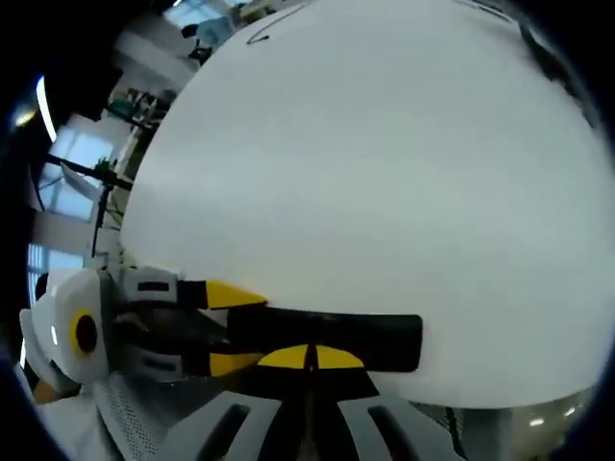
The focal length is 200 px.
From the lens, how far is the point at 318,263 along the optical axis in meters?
0.143

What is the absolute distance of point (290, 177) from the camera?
177 mm

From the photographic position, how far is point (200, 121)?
306mm

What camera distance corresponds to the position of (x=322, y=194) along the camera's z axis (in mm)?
159

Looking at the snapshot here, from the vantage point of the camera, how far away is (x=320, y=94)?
18.4 centimetres

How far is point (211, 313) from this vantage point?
0.573 feet

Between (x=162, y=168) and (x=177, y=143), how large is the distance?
6.3 centimetres

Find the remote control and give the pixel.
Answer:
[327, 342]

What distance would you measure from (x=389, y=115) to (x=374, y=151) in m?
0.045

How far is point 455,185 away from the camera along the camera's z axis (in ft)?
0.381

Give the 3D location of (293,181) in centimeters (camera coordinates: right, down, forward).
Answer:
(-1.4, -5.9, 17.4)

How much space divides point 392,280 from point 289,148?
155 millimetres

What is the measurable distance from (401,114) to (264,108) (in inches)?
6.93

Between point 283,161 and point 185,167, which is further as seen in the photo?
point 185,167

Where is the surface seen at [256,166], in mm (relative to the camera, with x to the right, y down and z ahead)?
(-57, -86, 200)

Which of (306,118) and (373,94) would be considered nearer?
(373,94)

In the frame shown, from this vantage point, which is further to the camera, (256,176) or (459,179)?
(256,176)

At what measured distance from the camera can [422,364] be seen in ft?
0.327
